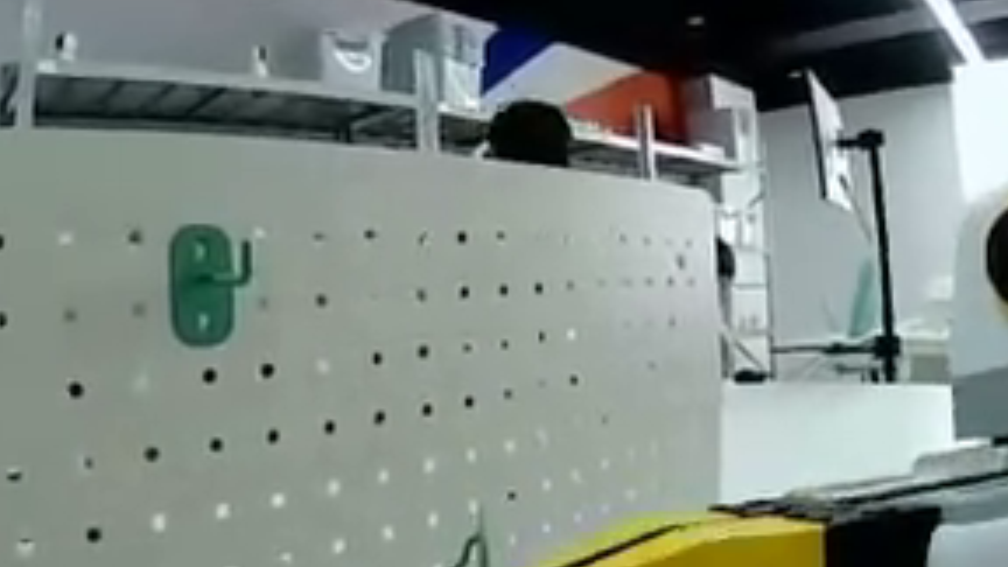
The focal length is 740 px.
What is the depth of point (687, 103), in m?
4.75
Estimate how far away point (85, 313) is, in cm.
23.1
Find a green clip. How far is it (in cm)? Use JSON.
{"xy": [211, 271], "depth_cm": 26.3}
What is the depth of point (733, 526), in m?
0.10
